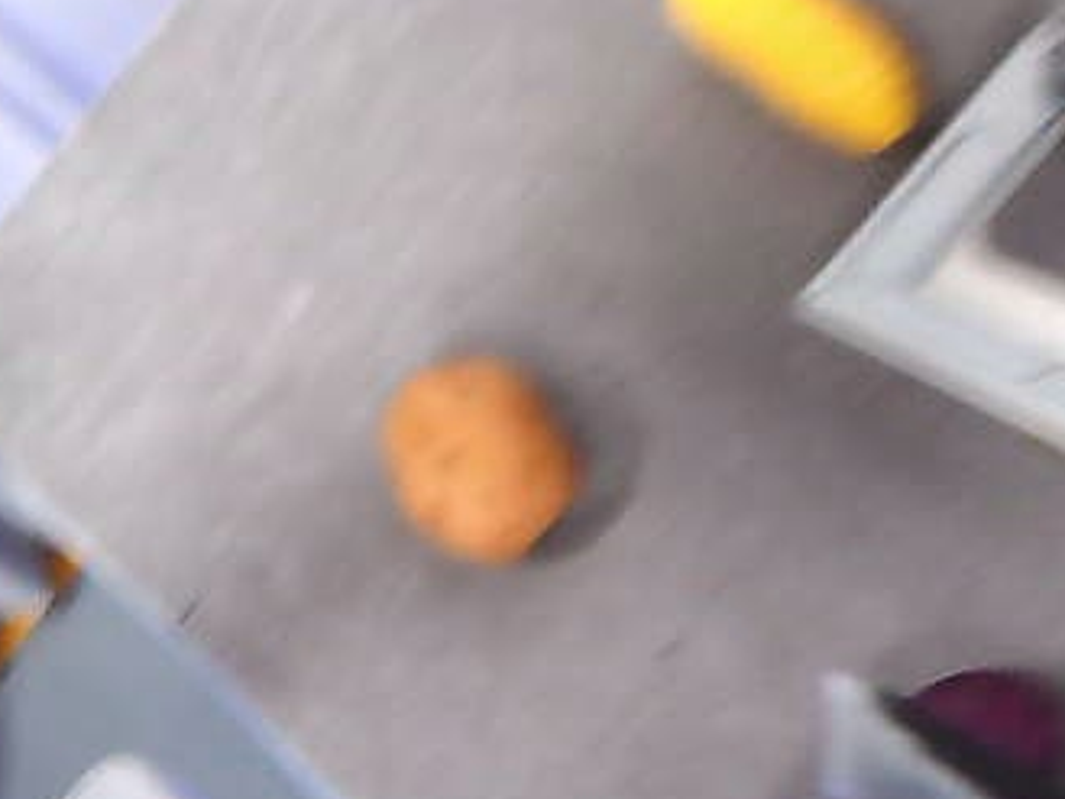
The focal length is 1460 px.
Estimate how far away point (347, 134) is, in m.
0.71
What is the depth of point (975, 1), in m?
0.55
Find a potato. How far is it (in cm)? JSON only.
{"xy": [483, 457], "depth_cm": 51.3}
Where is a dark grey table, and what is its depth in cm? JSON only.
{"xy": [357, 143], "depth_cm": 70.5}
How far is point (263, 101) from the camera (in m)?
0.76
